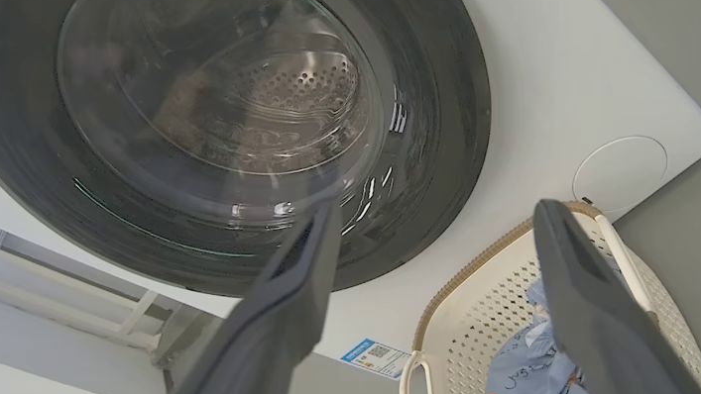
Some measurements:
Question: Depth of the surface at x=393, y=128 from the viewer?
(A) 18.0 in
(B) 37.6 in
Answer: A

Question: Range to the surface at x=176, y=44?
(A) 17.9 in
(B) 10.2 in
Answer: A

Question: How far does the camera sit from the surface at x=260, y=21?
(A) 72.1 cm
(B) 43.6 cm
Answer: B

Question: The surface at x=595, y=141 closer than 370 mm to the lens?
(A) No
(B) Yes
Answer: A

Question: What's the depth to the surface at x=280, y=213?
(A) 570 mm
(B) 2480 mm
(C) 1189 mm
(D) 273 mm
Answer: A

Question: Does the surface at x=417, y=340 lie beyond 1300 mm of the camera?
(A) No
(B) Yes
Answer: A

